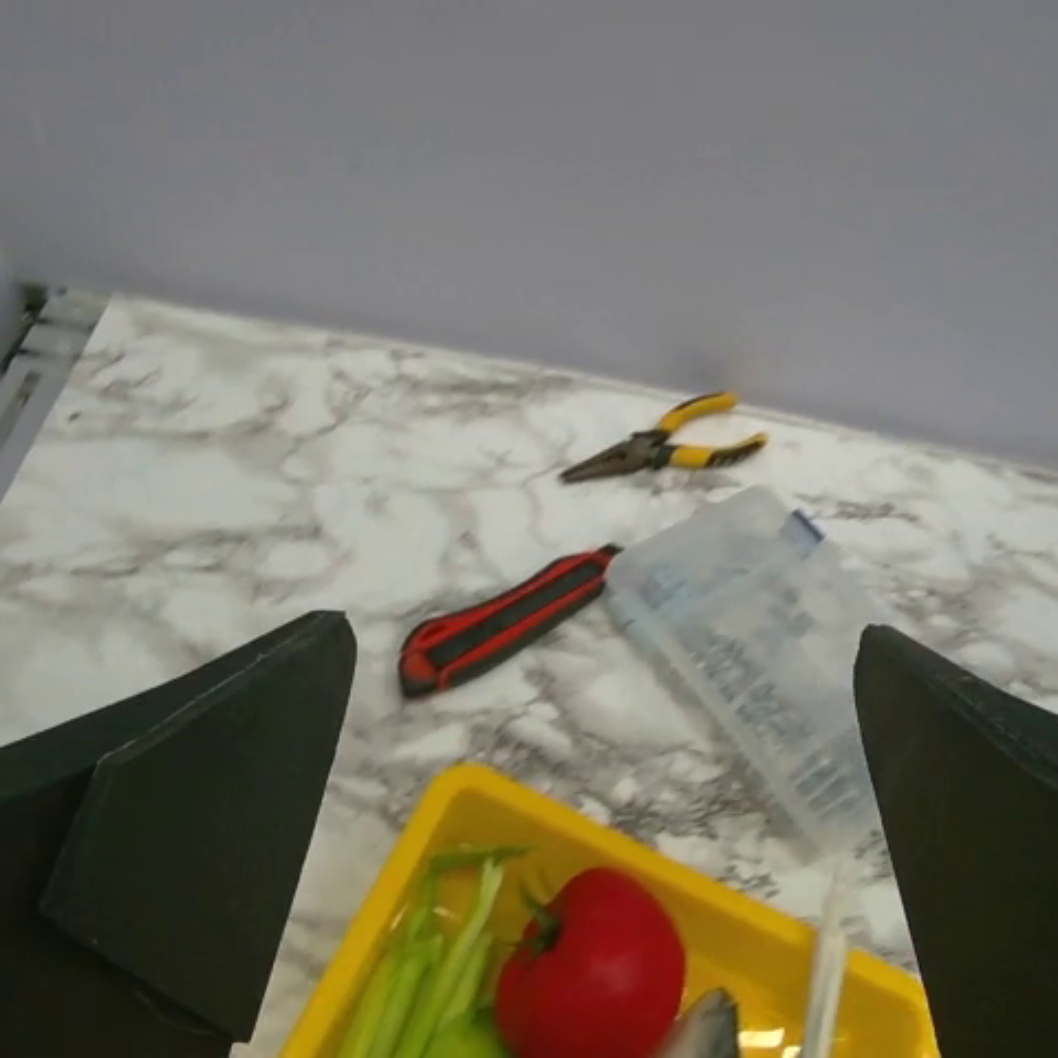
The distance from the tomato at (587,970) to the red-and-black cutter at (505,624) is 199 mm.
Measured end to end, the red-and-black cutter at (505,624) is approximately 134 mm.
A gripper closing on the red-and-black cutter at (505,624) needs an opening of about 34 mm.
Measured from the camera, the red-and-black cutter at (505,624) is 484 mm away.
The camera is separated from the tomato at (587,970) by 333 mm.
